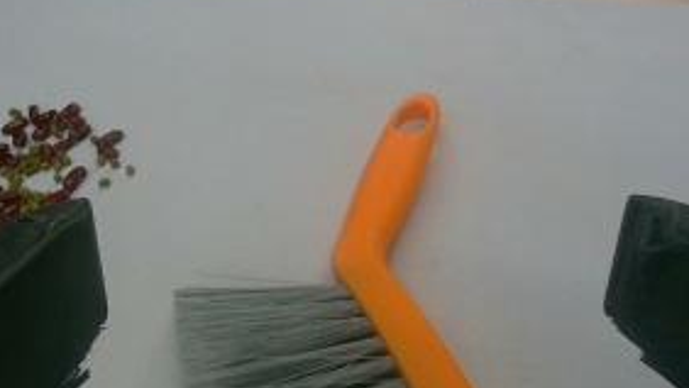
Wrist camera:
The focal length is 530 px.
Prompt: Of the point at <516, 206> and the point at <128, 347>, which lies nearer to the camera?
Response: point at <128, 347>

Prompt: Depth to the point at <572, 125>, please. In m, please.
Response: 0.256

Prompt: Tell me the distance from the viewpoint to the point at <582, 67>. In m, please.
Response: 0.293

